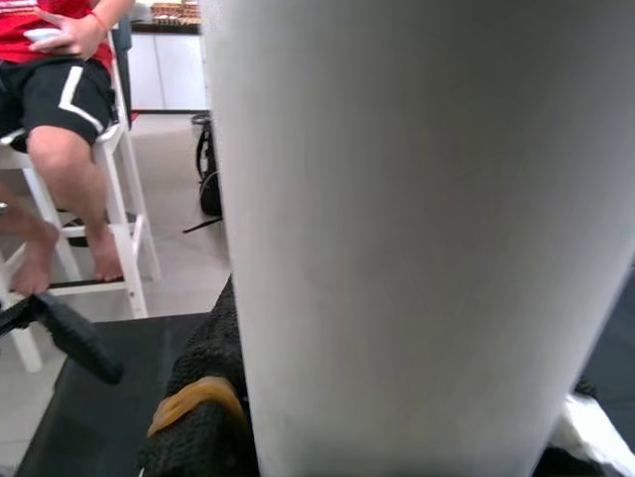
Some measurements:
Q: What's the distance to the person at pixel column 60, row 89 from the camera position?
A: 91 cm
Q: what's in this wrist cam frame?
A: A large, smooth grey surface blocks most of the view, with someone in black shorts sitting on a white stool at the left and a black bag on the floor behind.
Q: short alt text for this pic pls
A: Grey object blocking view of a room
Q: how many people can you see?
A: Just one person is visible.
